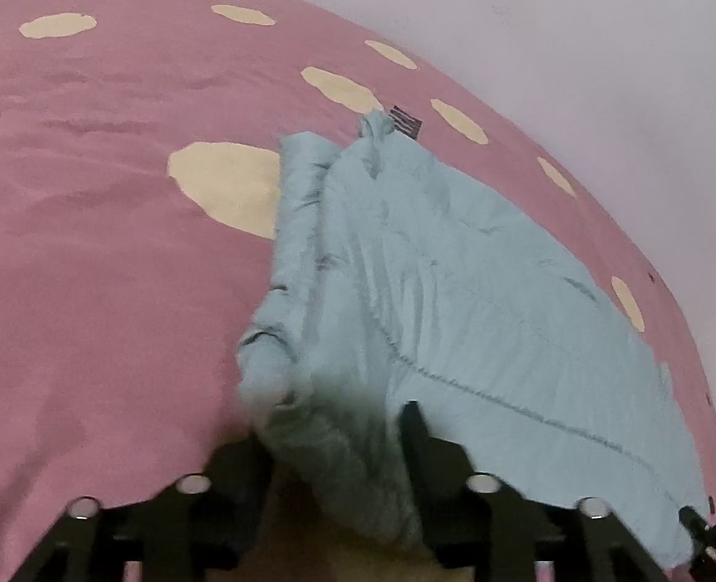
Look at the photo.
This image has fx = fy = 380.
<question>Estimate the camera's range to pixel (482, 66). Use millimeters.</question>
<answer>It's about 682 mm away.</answer>
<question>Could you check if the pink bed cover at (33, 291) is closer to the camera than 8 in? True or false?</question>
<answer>true</answer>
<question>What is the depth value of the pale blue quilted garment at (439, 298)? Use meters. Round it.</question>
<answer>0.19 m or so.</answer>
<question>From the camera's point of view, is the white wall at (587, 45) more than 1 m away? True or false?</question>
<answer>false</answer>
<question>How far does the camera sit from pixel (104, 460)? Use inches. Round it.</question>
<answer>Maybe 4 in.</answer>
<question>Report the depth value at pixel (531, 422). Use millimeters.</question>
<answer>Estimated at 174 mm.</answer>
